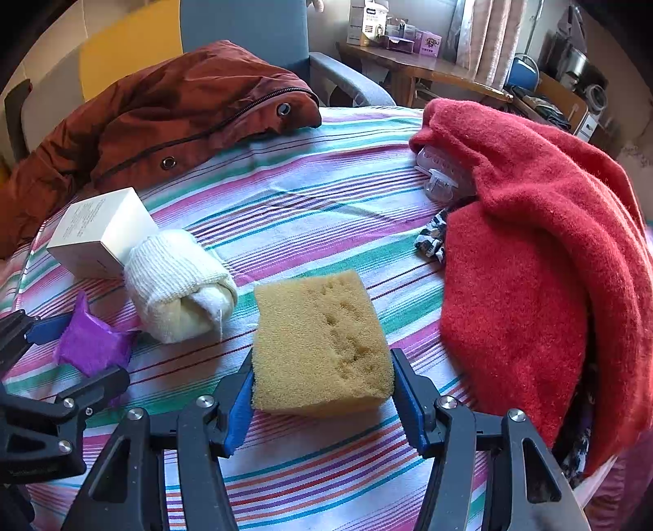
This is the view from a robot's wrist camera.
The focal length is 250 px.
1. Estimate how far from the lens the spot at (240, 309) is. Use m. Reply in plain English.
The distance between the lens and the spot at (240, 309) is 0.148 m.
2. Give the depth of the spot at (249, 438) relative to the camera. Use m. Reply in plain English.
From the lens, the spot at (249, 438) is about 0.111 m away.
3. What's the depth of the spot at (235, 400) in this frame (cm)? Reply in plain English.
The distance between the lens and the spot at (235, 400) is 7.7 cm.
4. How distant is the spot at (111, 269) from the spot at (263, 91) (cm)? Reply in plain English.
Going straight from the spot at (263, 91) to the spot at (111, 269) covers 22.2 cm.
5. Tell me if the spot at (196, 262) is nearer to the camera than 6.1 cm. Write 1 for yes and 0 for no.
0
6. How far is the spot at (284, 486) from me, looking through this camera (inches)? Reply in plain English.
The spot at (284, 486) is at a depth of 3.9 in.
